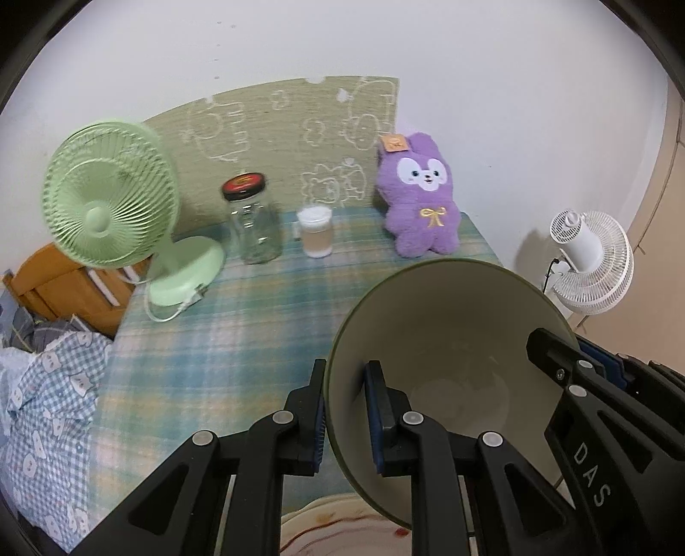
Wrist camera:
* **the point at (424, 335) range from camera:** 142 millimeters
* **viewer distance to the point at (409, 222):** 393 millimeters
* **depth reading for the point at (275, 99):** 328 millimeters
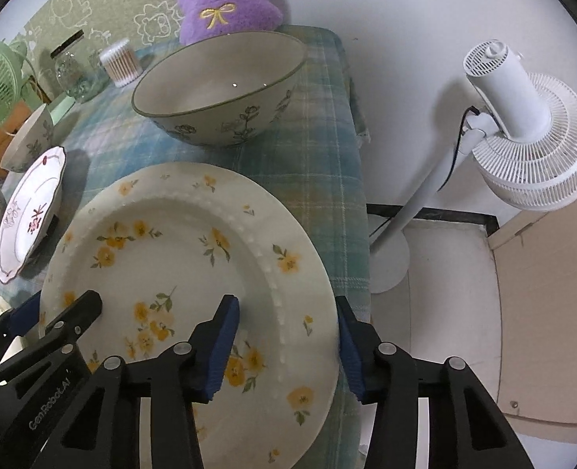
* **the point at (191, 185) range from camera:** 129 millimeters
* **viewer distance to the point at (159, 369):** 60 millimeters
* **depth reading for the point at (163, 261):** 135 millimeters
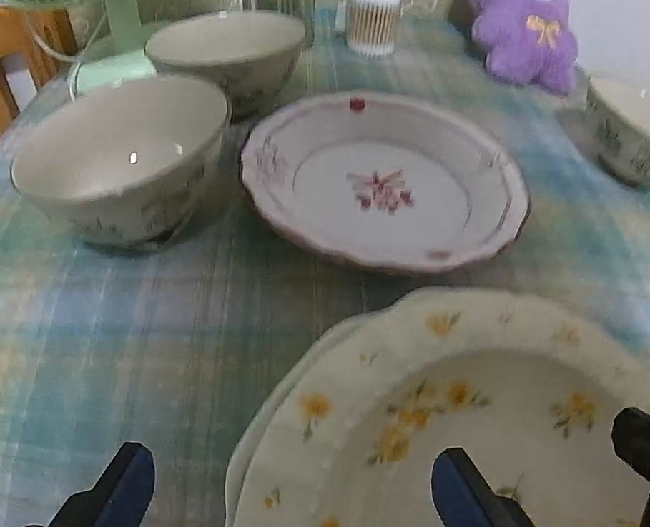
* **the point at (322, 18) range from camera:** 503 millimeters
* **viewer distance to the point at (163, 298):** 224 millimeters
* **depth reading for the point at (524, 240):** 269 millimeters
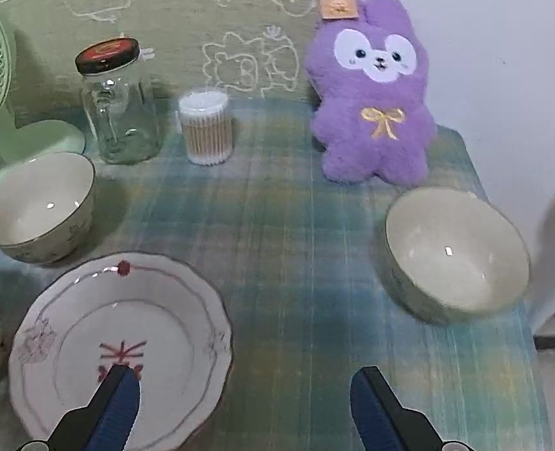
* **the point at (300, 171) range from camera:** 430 millimeters
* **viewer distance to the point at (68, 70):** 482 millimeters
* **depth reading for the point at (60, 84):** 496 millimeters
